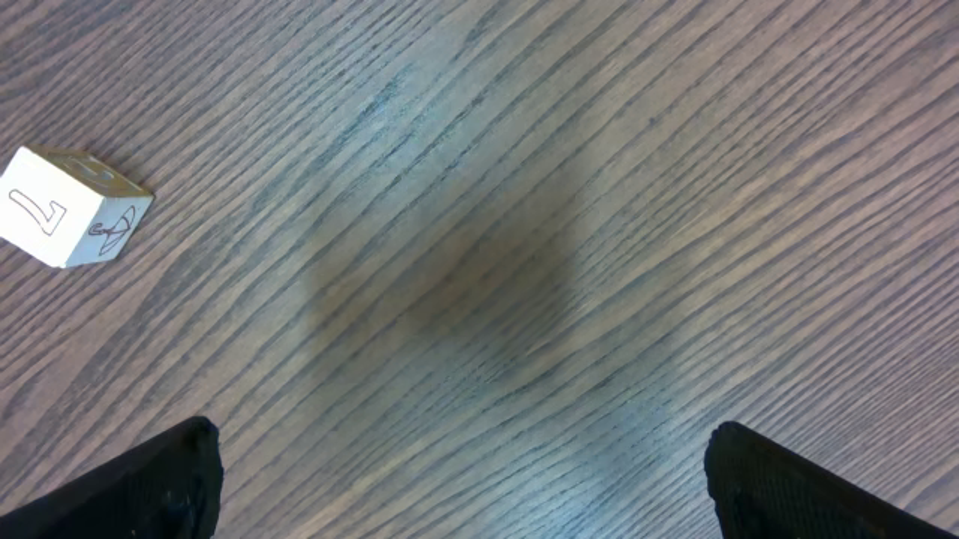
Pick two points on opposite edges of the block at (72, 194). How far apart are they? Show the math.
Real size: about 4.1 cm
Edge pixels: (34, 257), (95, 159)
Size in the image = sqrt((95 - 34)^2 + (257 - 159)^2) = 115 px
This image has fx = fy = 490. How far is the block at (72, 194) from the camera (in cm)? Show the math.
Depth = focal length * real size / size in the image = 490 * 4.1 / 115 = 17.5 cm
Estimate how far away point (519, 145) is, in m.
0.193
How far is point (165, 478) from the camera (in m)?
0.078
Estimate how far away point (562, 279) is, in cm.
20.2
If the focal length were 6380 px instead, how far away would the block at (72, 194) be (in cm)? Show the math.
Depth = focal length * real size / size in the image = 6380 * 4.1 / 115 = 227.5 cm
